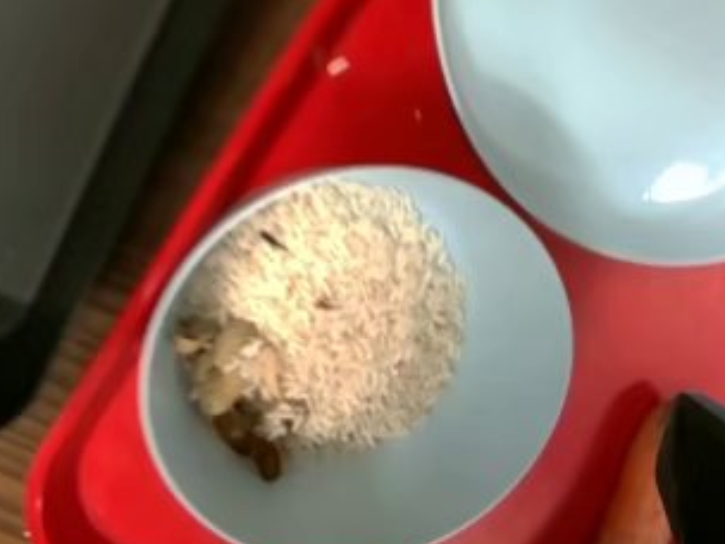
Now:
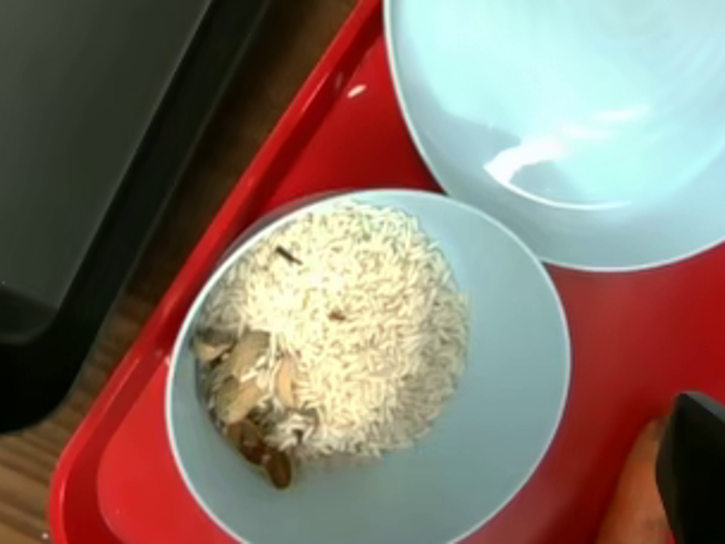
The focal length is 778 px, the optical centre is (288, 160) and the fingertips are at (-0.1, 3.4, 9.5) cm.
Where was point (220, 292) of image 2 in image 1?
[200, 278]
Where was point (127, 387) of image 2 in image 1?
[106, 380]
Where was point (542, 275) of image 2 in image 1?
[542, 259]
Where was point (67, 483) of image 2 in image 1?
[46, 480]
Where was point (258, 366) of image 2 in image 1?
[242, 356]
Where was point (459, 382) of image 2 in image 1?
[456, 367]
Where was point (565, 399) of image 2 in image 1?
[566, 390]
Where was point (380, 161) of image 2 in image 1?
[369, 137]
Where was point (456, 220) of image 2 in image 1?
[454, 199]
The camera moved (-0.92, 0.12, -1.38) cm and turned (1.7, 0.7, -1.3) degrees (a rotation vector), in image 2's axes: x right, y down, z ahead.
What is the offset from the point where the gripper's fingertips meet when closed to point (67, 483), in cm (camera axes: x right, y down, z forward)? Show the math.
In image 1: (46, 480)
Lens distortion: small
Without the rotation = (46, 480) rotated by (-1.7, -0.7, 1.3) degrees = (25, 503)
Parallax in x = 25 − 67 = -42 px
Pixels from centre = 25 − 288 = -263 px
Depth = (focal length × move right − pixels from centre × move ahead) / parallax = (778 × (-0.92) − (-263) × (-1.38)) / (-42) = (-715.76 − 362.94) / (-42) = -1078.7 / (-42) = 25.7 cm
Right of the camera = (x − centre x) × depth / focal length = (67 − 288) × 25.7 / 778 = -7.3 cm
Down from the camera = (y − centre y) × depth / focal length = (483 − 160) × 25.7 / 778 = 10.7 cm
From the fingertips = (right, down, depth) − fingertips = (-7.3, 10.7, 25.7) − (-0.1, 3.4, 9.5) = (-7.2, 7.3, 16.2) cm
Would the fingertips close on that exact spot? no
